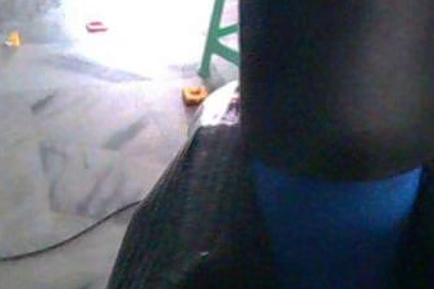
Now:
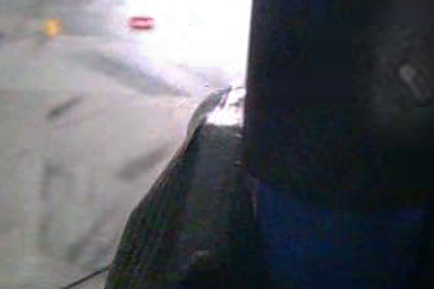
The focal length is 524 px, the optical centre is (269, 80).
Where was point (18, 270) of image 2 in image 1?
[39, 226]
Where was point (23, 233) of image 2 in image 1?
[35, 199]
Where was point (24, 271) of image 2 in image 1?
[44, 226]
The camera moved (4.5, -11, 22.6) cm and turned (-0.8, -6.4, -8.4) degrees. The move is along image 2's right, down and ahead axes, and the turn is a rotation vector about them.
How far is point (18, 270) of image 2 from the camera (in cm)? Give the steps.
Match in image 1: (39, 226)
Lens distortion: small
Without the rotation = (39, 226) rotated by (0.8, 6.4, 8.4) degrees = (89, 183)
Parallax in y = 183 − 270 = -87 px
Pixels from centre = 183 − 80 = 103 px
Depth = (focal length × move down − pixels from centre × move ahead) ÷ parallax = (524 × (-11) − 103 × 22.6) ÷ (-87) = (-5764 − 2327.8) ÷ (-87) = -8091.8 ÷ (-87) = 93.0 cm
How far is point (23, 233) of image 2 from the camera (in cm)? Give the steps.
Match in image 1: (35, 199)
Lens distortion: small
Without the rotation = (35, 199) rotated by (0.8, 6.4, 8.4) degrees = (89, 157)
Parallax in y = 157 − 233 = -76 px
Pixels from centre = 157 − 80 = 77 px
Depth = (focal length × move down − pixels from centre × move ahead) ÷ parallax = (524 × (-11) − 77 × 22.6) ÷ (-76) = (-5764 − 1740.2) ÷ (-76) = -7504.2 ÷ (-76) = 98.7 cm
